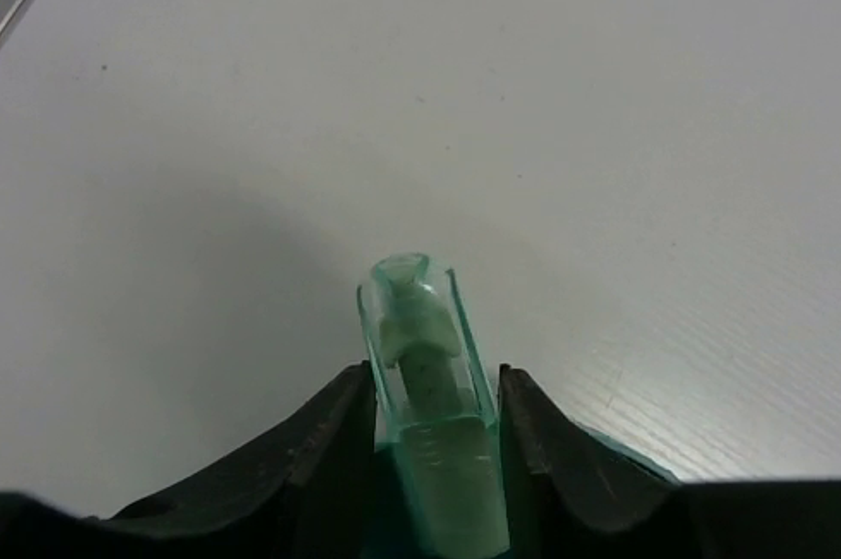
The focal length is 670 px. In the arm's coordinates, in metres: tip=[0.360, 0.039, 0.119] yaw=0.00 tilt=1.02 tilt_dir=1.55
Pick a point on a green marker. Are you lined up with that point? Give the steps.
Green marker: pixel (429, 376)
Where the gripper would land, going straight down: (435, 384)
Offset right in the image ≈ -0.001 m
Offset up in the image ≈ 0.002 m
Image right, in the arm's axes = (cos(yaw), sin(yaw)) = (cos(0.00), sin(0.00)) = (1.000, 0.000)
Image up, in the arm's axes = (-sin(yaw), cos(yaw)) = (0.000, 1.000)
Move = offset right × image right + offset up × image up = -0.001 × (1.000, 0.000) + 0.002 × (0.000, 1.000) = (-0.001, 0.002) m
New position = tip + move = (0.360, 0.039) + (-0.001, 0.002) = (0.359, 0.041) m
Length of the move = √((-0.001)² + 0.002²) = 0.002 m
Lined up (within 0.02 m)? 0.002 < 0.02, so yes
